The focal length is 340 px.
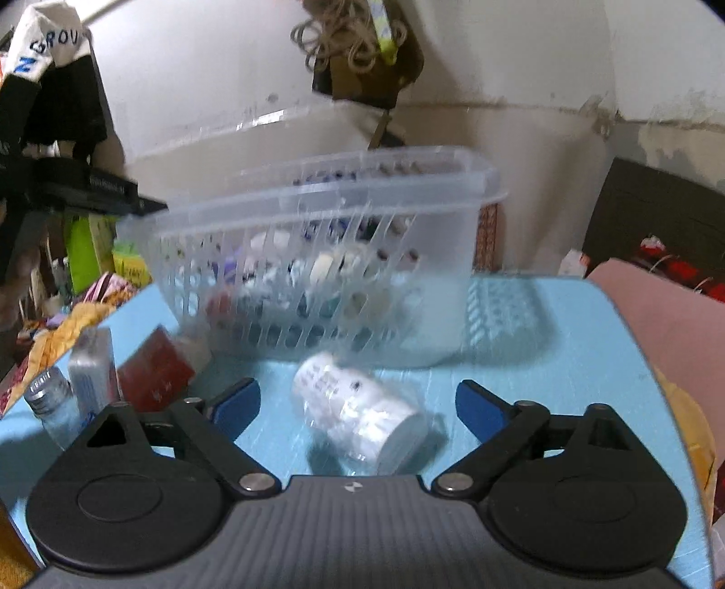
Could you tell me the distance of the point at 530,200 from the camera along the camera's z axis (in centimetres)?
97.7

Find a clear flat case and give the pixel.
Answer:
(91, 367)

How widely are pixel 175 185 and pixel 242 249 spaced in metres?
1.052

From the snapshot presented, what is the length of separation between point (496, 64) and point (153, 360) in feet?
3.645

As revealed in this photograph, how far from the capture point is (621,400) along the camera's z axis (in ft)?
0.517

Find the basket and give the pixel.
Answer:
(316, 253)

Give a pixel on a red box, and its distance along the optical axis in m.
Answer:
(157, 371), 0.199 m

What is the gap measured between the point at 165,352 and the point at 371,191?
0.177 metres

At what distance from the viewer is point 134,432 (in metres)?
0.064

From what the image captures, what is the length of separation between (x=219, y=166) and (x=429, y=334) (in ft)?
3.334

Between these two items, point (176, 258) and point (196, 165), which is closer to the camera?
point (176, 258)

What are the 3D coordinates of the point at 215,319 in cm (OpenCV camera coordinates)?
(-10.5, 1.1, 23.3)

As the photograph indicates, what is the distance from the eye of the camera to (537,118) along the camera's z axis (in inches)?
33.15

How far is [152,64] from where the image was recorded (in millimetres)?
772

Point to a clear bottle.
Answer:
(49, 407)

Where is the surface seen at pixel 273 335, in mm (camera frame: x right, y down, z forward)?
(-59, 22, 228)

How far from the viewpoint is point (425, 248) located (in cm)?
16.8

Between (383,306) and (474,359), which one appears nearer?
(383,306)

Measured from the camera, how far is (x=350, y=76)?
65.0 centimetres

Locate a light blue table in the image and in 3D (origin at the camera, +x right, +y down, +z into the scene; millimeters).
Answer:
(566,345), at (152, 30, 213)

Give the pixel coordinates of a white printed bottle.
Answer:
(358,416)

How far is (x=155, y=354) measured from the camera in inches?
8.20

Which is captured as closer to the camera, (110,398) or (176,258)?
(110,398)
